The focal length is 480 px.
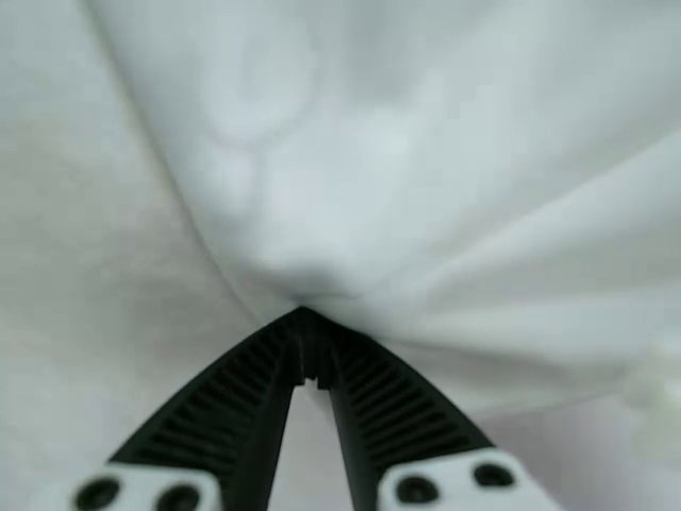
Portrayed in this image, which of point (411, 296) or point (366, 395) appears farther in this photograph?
point (411, 296)

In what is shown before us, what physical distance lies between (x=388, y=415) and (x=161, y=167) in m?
0.078

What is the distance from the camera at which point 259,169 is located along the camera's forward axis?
11.7 cm

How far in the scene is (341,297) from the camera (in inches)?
5.02

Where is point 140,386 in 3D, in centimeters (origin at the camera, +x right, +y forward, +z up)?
(-5.9, 14.3, -3.9)

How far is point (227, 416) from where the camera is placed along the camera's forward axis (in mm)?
92

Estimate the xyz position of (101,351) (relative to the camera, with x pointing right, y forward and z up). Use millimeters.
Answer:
(-68, 138, -28)

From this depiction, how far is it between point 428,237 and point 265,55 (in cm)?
5.9

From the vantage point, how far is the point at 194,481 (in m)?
0.074

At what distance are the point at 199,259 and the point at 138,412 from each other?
0.188ft

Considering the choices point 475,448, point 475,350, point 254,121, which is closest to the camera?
point 475,448

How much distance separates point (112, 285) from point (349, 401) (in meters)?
0.074

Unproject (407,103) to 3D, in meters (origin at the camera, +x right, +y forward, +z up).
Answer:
(0.016, 0.116, 0.037)

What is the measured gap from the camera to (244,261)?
123 millimetres

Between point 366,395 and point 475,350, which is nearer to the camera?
point 366,395

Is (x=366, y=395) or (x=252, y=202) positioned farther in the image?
(x=252, y=202)

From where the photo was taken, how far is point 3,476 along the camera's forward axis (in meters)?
0.160

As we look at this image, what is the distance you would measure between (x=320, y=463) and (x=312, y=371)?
5.1cm

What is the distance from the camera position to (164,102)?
111mm

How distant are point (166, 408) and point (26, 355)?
7.4 cm

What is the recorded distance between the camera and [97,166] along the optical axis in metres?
0.115

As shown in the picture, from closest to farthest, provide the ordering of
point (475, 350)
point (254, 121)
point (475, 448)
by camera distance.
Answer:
point (475, 448)
point (254, 121)
point (475, 350)

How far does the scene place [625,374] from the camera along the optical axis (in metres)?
0.138
